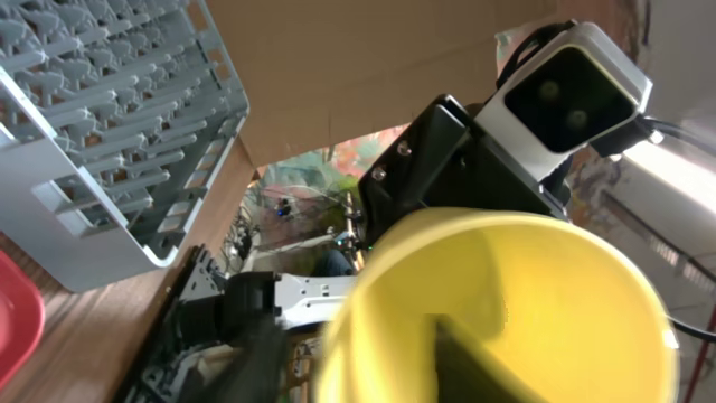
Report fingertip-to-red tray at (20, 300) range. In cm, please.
approx. 37.5 centimetres

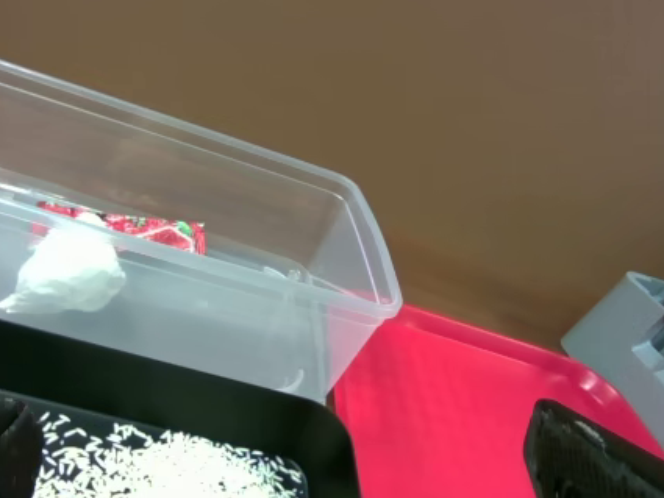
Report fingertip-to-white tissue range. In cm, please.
approx. 19.4 centimetres

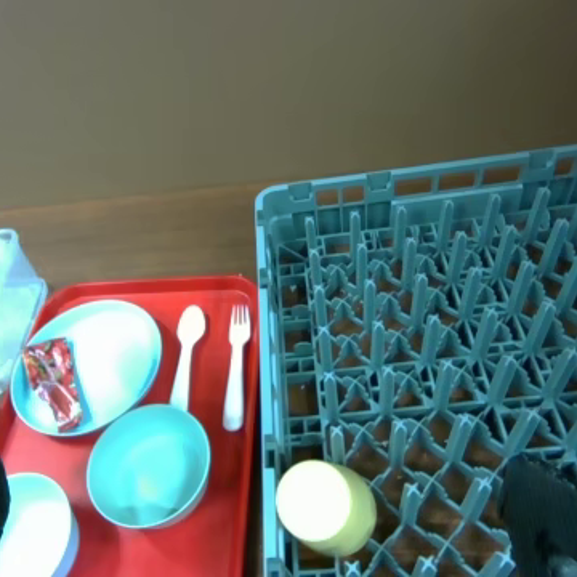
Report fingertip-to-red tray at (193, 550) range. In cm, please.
approx. 43.2 centimetres

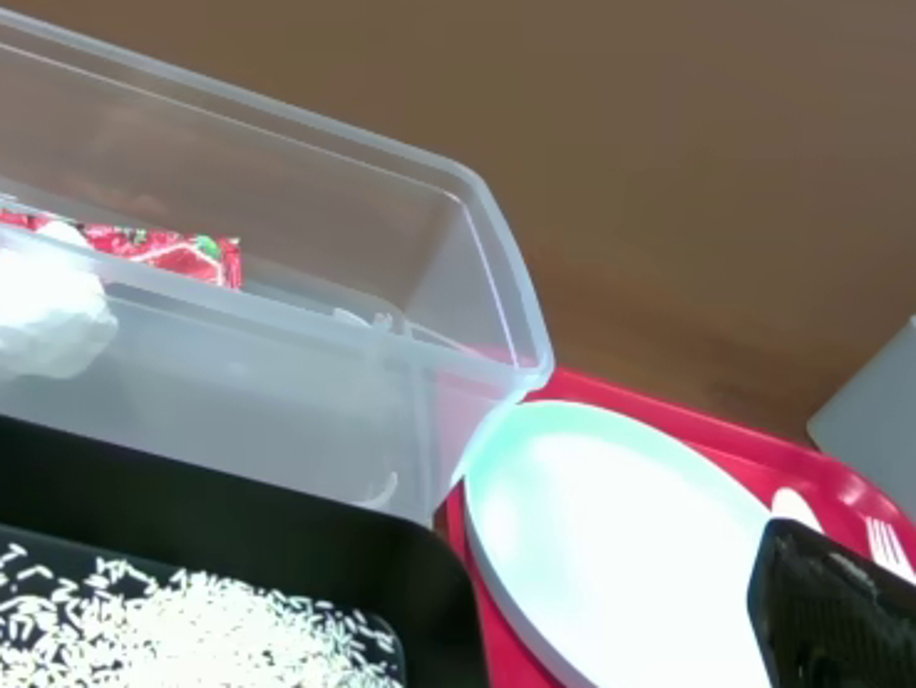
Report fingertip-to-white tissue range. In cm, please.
approx. 19.3 centimetres

